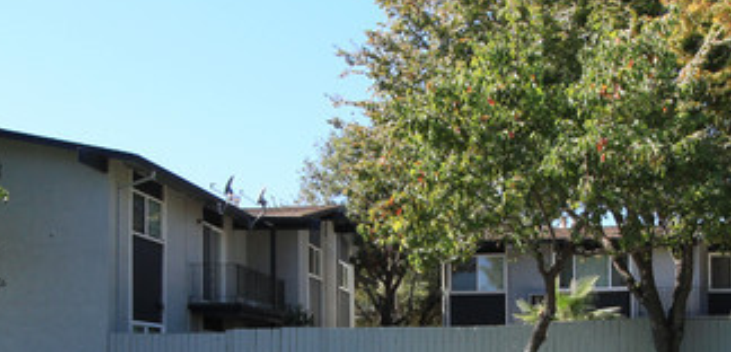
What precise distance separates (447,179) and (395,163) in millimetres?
1671

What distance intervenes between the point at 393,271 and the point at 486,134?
3247 cm

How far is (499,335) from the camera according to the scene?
859 inches

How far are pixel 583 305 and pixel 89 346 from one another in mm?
10496

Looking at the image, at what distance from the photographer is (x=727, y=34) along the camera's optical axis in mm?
17701

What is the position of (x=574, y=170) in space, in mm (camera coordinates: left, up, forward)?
(-2332, 59, 13392)

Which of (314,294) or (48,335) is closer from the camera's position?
(48,335)

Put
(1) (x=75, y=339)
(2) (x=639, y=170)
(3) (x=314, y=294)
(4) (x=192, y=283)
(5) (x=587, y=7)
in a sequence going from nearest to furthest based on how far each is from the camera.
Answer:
(2) (x=639, y=170)
(5) (x=587, y=7)
(1) (x=75, y=339)
(4) (x=192, y=283)
(3) (x=314, y=294)

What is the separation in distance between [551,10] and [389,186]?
172 inches

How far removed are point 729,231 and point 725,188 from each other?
0.62 m

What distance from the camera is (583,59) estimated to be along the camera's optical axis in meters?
14.5

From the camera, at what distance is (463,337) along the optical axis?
21798mm

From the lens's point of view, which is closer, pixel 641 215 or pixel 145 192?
pixel 641 215

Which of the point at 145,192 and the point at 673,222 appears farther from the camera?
the point at 145,192

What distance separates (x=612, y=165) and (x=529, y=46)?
196cm

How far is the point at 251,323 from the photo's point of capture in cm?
3191

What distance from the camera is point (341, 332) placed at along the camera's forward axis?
22.2m

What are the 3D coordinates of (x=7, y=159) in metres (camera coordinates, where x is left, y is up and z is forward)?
(7.49, 0.36, 24.52)

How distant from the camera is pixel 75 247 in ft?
78.5

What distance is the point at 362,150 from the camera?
25.9 meters

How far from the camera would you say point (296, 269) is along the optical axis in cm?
3441

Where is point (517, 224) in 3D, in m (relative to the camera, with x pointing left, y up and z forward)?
(-1.82, -0.59, 14.30)

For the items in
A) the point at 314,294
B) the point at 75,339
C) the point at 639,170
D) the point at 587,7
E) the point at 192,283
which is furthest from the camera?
the point at 314,294
